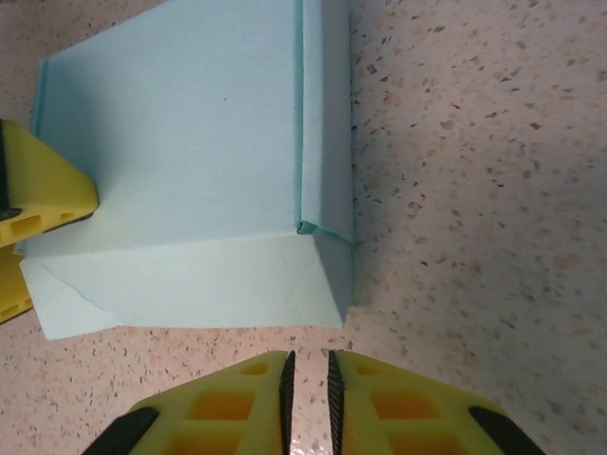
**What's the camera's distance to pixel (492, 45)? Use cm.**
About 13.1 cm

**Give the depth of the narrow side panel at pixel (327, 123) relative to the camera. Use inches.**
About 4.9 in

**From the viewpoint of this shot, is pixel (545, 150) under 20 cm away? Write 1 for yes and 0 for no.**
1

